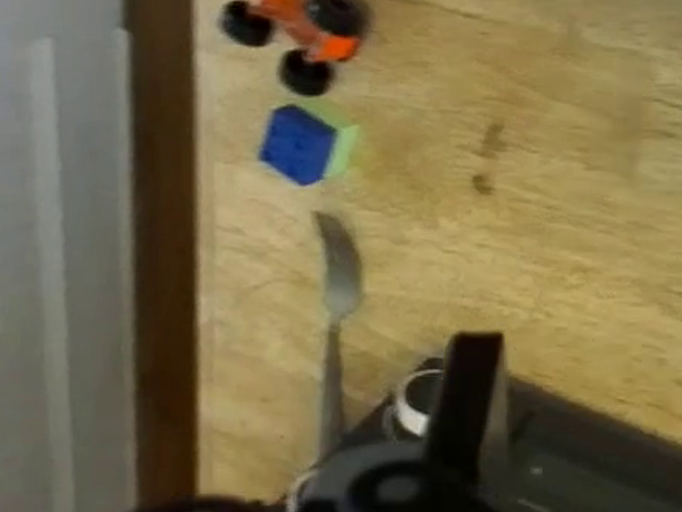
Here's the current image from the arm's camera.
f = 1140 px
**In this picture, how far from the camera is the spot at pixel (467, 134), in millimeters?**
620 mm

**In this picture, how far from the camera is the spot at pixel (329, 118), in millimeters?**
655 mm

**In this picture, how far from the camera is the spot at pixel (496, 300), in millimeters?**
646 mm

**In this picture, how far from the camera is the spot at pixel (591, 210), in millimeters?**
589 mm

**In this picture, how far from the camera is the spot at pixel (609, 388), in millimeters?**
620 mm

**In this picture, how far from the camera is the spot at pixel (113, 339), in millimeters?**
2334 mm

